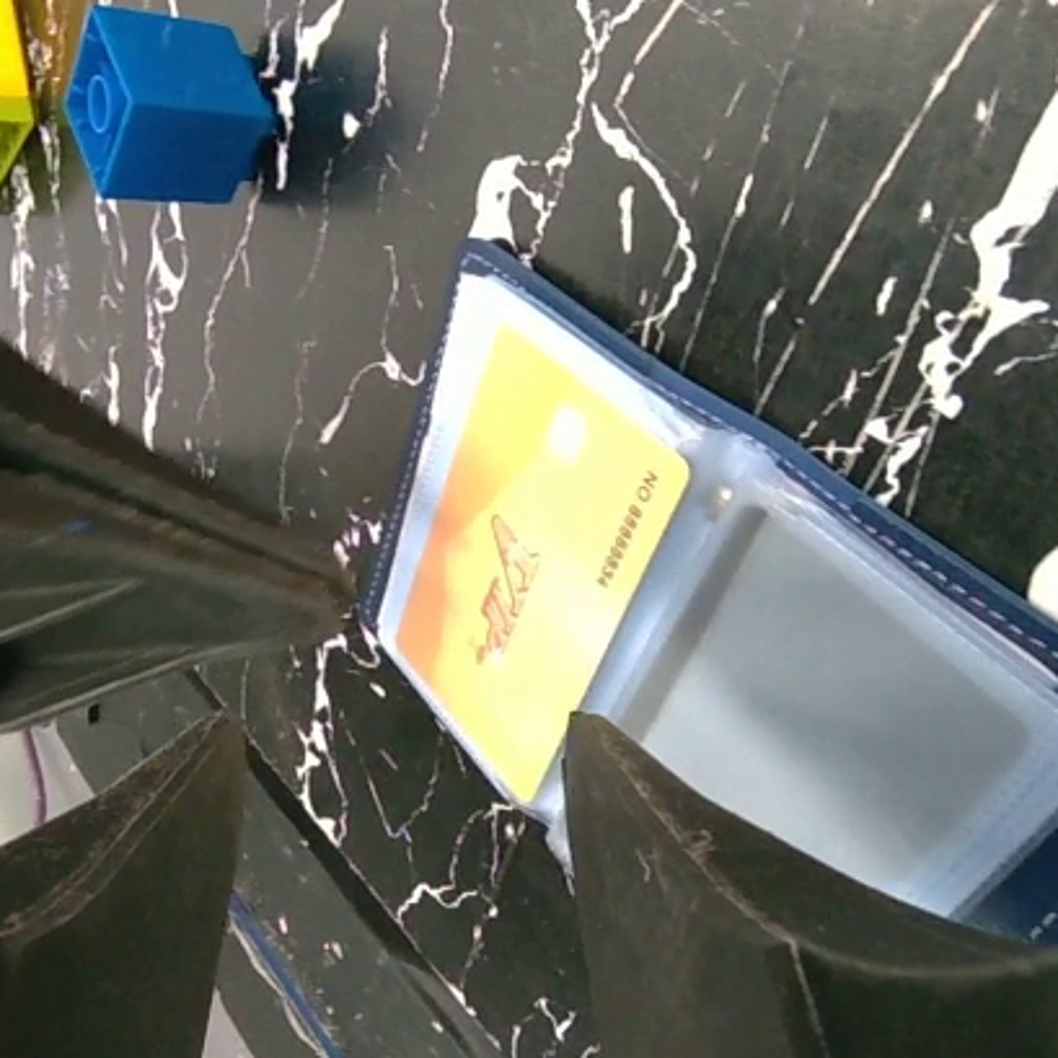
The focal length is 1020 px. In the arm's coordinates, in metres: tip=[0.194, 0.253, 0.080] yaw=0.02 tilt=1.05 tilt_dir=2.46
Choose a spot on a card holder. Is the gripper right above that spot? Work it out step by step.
Card holder: at (857, 694)
Going straight down, the gripper lands at: (656, 663)
Gap right in the image ≈ 0.036 m
Gap up in the image ≈ 0.004 m
Image right, in the arm's axes = (cos(yaw), sin(yaw)) = (cos(0.02), sin(0.02)) = (1.000, 0.020)
Image up, in the arm's axes = (-sin(yaw), cos(yaw)) = (-0.020, 1.000)
Move = gap right × image right + gap up × image up = 0.036 × (1.000, 0.020) + 0.004 × (-0.020, 1.000) = (0.036, 0.005) m
Target = tip + move = (0.194, 0.253) + (0.036, 0.005) = (0.230, 0.258) m
Distance to move = √(0.036² + 0.005²) = 0.036 m
Lined up (within 0.02 m)? 0.036 ≥ 0.02, so no
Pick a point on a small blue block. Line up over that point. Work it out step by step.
Small blue block: at (172, 120)
Going straight down, the gripper lands at: (656, 663)
Gap right in the image ≈ -0.138 m
Gap up in the image ≈ 0.107 m
Image right, in the arm's axes = (cos(yaw), sin(yaw)) = (cos(0.02), sin(0.02)) = (1.000, 0.020)
Image up, in the arm's axes = (-sin(yaw), cos(yaw)) = (-0.020, 1.000)
Move = gap right × image right + gap up × image up = -0.138 × (1.000, 0.020) + 0.107 × (-0.020, 1.000) = (-0.140, 0.104) m
Target = tip + move = (0.194, 0.253) + (-0.140, 0.104) = (0.054, 0.357) m
Distance to move = √((-0.140)² + 0.104²) = 0.174 m
Lined up already (within 0.02 m)? 0.174 ≥ 0.02, so no
